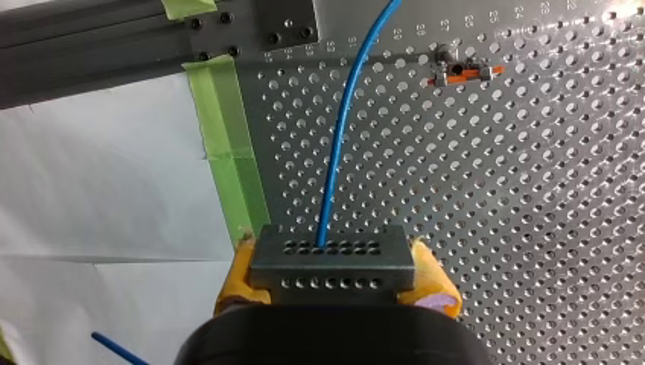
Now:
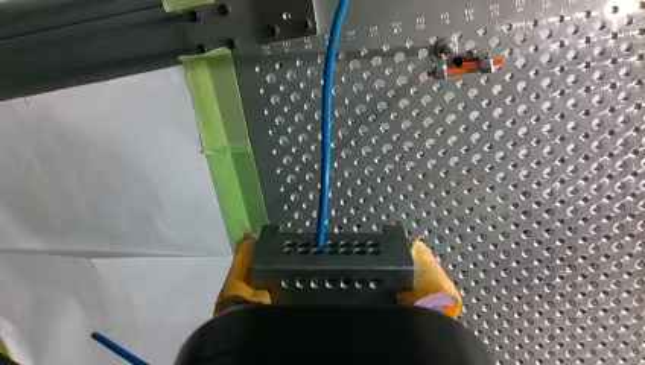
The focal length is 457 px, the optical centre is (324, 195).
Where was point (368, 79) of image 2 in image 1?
[370, 85]
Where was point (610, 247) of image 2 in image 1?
[611, 250]
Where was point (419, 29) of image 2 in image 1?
[419, 36]
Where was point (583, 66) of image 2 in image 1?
[582, 71]
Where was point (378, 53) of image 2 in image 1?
[378, 60]
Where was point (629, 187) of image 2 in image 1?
[628, 191]
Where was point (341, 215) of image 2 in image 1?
[343, 219]
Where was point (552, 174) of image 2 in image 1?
[553, 178]
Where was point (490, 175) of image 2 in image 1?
[491, 180]
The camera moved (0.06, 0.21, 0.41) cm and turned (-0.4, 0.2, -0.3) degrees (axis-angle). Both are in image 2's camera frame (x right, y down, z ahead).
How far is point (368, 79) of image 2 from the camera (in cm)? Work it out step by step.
Same point in image 1: (370, 85)
Lens distortion: small
Corrected for the turn = (370, 85) rotated by (0.4, -0.2, 0.3) degrees = (369, 82)
Shift in y = 82 - 79 = 3 px, too small to triangulate
Estimated depth ~ 41.6 cm
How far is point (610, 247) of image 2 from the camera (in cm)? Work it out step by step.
Same point in image 1: (611, 250)
Lens distortion: small
Corrected for the turn = (611, 250) rotated by (0.4, -0.2, 0.3) degrees = (608, 248)
Shift in x = 608 - 610 = -2 px, too small to triangulate
Estimated depth ~ 43.2 cm
